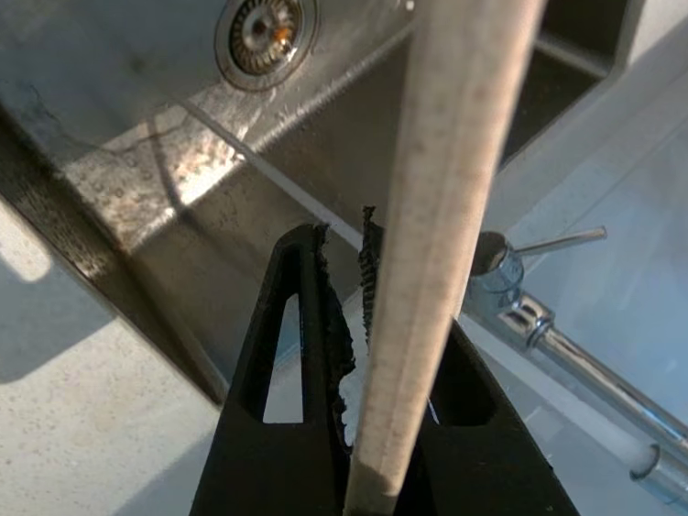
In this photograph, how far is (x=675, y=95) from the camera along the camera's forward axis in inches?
27.34

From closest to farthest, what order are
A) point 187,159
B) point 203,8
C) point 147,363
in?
point 147,363 < point 203,8 < point 187,159

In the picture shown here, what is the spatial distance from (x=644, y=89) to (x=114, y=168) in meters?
0.550

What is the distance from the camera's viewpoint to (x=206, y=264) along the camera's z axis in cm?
55.8

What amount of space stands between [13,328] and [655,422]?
445mm

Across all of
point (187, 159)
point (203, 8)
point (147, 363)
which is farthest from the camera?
point (187, 159)

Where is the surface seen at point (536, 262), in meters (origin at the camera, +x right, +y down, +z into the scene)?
(0.192, 0.004, 0.619)

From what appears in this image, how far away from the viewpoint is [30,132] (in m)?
0.440

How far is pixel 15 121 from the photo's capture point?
425 mm

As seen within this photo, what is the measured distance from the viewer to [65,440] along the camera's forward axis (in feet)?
1.134

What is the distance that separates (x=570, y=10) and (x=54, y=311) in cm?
54.8

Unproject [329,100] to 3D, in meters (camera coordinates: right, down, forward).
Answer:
(-0.018, -0.170, 0.638)

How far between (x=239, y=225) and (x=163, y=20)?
0.199 meters

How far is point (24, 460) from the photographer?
1.080 feet

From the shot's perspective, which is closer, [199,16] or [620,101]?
[199,16]

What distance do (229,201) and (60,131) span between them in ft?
0.597

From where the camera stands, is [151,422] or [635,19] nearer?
[151,422]

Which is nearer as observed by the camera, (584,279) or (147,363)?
(147,363)

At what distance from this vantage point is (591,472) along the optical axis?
20.35 inches

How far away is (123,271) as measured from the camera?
21.40 inches

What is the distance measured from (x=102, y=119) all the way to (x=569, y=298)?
46.4 centimetres

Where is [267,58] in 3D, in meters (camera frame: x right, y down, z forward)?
(-0.076, -0.192, 0.564)

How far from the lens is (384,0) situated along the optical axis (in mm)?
622
